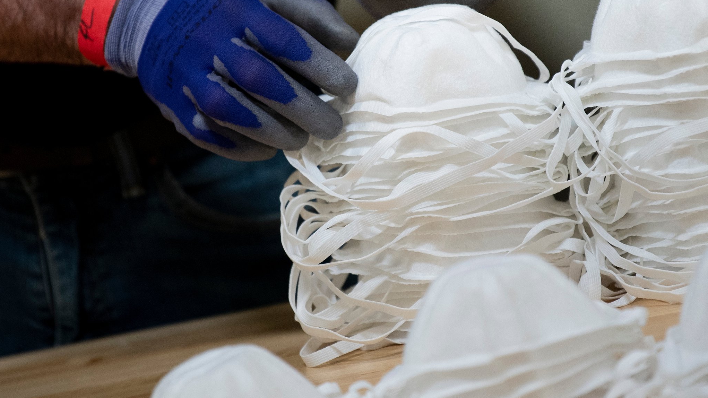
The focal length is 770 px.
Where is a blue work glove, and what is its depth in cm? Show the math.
Pixel: (232, 57)
Endpoints: (115, 13), (348, 94)
Size in the image = √((348 − 115)² + (94 − 13)²) = 247 px
Real size ≈ 14.8 cm
Distance from the camera = focal length × real size ÷ size in the image = 770 × 14.8 ÷ 247 = 46.1 cm
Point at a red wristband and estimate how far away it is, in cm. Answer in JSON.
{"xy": [101, 8], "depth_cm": 54.6}
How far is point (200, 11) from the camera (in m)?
0.470
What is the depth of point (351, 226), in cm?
37.9
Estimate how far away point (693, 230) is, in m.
0.368
